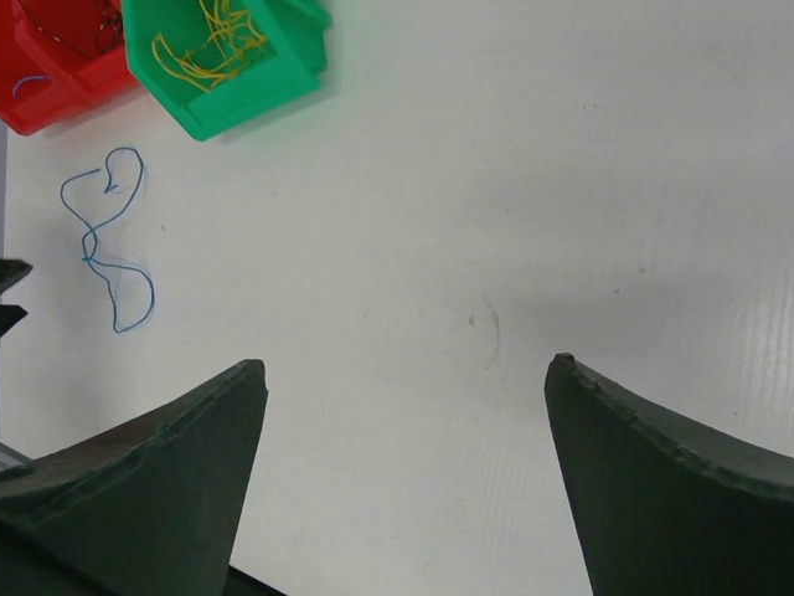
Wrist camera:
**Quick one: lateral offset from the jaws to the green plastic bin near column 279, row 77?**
Something like 7.9 cm left.

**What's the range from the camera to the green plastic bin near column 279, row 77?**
Depth: 35.4 cm.

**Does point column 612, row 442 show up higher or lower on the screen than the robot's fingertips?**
Point column 612, row 442 is lower in the image.

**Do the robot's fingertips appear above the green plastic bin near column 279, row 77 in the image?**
No.

